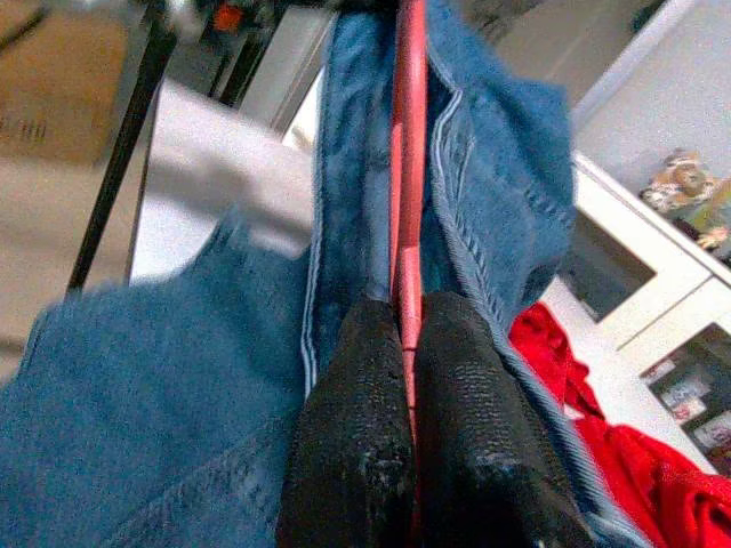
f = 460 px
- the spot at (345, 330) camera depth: 8.1 cm
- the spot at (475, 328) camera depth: 7.7 cm
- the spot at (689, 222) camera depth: 106.3 cm
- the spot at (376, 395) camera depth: 6.2 cm
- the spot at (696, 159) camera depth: 110.4 cm
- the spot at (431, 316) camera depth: 8.2 cm
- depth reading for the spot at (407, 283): 8.8 cm
